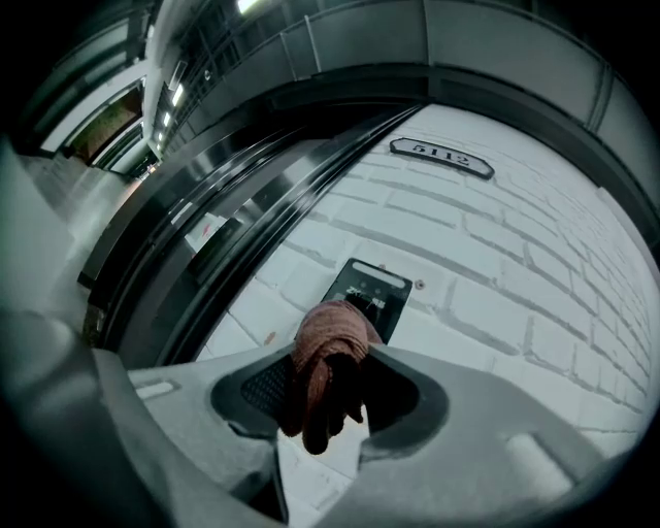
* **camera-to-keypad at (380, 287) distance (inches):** 5.7
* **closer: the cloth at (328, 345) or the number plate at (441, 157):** cloth
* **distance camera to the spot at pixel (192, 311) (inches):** 6.2
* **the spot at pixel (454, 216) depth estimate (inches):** 7.8
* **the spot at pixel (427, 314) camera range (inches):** 5.7
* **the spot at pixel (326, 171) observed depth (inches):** 10.6
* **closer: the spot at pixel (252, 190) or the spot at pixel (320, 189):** spot at pixel (320, 189)
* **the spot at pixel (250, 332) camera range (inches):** 6.6
